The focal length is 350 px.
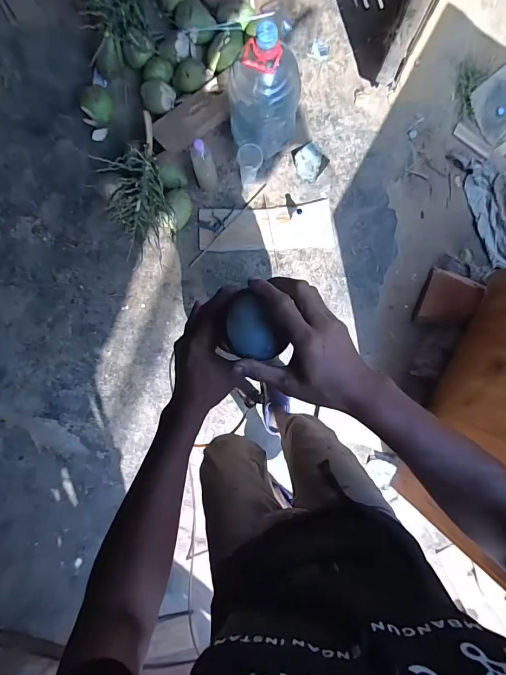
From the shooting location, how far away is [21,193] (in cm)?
132.6

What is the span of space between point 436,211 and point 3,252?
1740 millimetres

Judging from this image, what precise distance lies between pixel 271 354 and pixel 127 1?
4.862 feet

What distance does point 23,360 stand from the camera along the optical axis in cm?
135.1

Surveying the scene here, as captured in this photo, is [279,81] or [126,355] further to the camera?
[126,355]

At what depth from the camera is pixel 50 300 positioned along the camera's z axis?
4.414 feet

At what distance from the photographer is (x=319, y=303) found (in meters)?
0.367

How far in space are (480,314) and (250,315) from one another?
1293 mm

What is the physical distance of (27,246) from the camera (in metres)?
1.326

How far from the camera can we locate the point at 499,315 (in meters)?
1.247

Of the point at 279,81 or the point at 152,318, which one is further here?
the point at 152,318

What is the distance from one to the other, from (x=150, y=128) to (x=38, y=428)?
1212mm

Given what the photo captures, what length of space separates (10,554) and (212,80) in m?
1.998

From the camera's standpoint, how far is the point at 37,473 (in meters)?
1.366

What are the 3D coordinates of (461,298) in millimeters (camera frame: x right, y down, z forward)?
(830, -156, 1386)

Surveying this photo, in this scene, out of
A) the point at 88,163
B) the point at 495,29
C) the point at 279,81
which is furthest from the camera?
the point at 495,29

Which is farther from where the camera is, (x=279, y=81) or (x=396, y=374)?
(x=396, y=374)

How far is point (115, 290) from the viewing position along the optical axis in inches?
52.87

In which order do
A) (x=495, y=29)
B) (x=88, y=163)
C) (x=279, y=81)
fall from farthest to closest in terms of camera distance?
(x=495, y=29) > (x=88, y=163) > (x=279, y=81)

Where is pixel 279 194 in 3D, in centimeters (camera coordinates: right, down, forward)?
(10.4, -56.0, 136.7)

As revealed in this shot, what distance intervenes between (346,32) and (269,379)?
1.625 metres

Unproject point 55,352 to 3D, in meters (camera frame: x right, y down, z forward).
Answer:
(-0.774, 0.059, 1.354)

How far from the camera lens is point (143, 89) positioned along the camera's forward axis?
129.0cm
